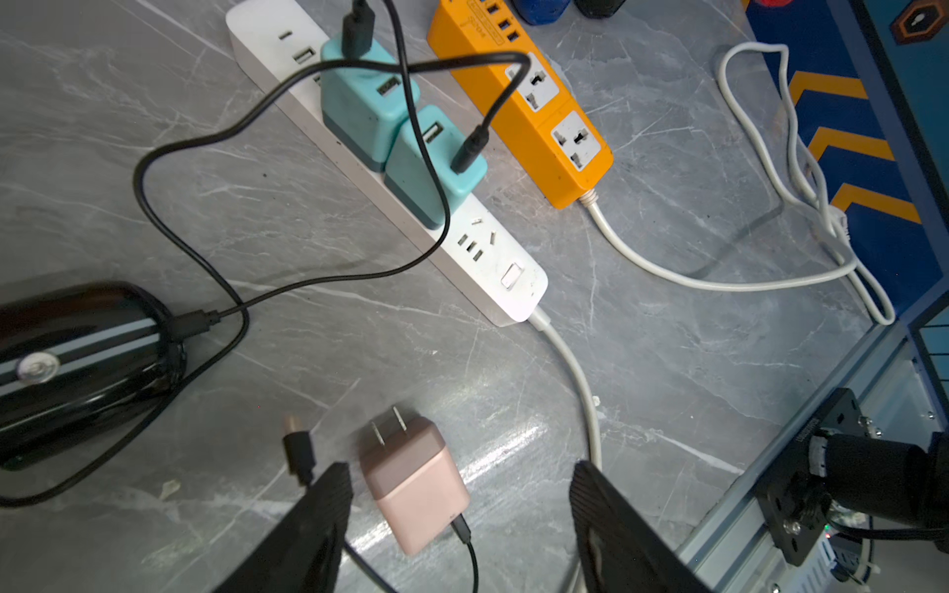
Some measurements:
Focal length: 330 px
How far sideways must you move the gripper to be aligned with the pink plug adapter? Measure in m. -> Left: 0.026 m.
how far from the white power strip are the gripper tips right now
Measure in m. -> Around 0.218 m.
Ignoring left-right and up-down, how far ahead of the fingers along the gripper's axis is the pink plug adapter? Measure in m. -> Around 0.046 m.
